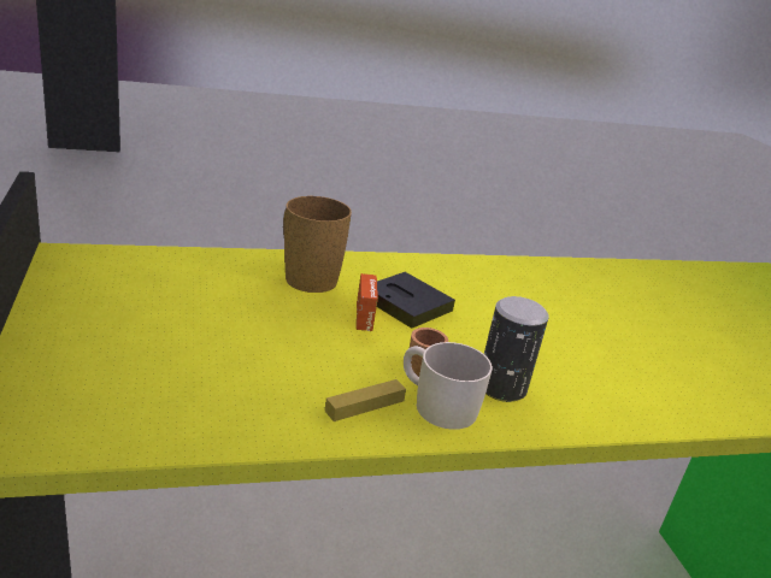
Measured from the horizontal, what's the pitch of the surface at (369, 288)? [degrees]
0 degrees

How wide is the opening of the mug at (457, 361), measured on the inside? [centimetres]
8 cm

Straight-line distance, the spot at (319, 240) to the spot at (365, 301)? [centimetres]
12 cm

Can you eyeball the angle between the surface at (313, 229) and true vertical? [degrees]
1 degree

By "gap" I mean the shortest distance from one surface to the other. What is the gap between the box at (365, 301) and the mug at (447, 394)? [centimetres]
12 cm

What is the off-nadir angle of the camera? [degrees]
62 degrees

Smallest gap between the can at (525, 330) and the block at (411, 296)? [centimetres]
14 cm

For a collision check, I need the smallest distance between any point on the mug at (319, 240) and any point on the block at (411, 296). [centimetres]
4 cm

